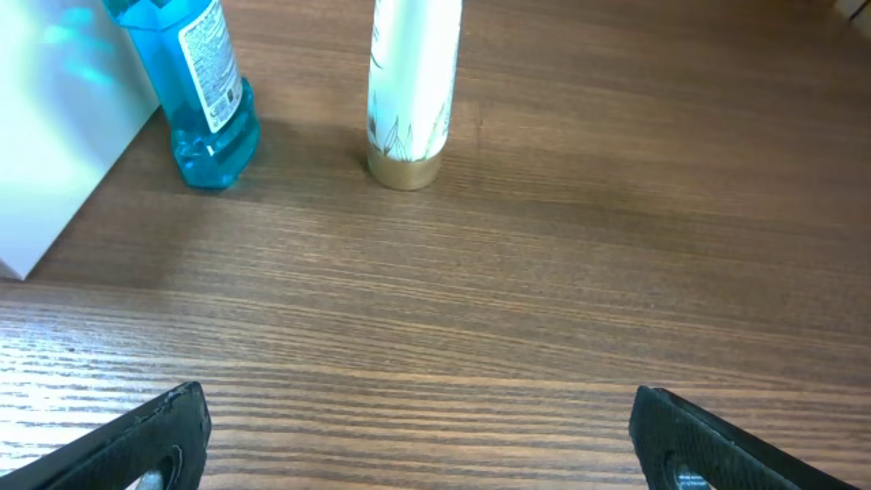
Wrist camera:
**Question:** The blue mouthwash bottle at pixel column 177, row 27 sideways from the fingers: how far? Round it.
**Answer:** Left: 11 centimeters

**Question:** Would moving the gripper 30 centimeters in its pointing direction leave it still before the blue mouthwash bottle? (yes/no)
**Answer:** No

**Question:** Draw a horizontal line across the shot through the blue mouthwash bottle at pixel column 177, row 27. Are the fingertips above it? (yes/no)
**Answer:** No

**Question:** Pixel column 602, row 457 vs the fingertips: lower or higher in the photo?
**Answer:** Lower

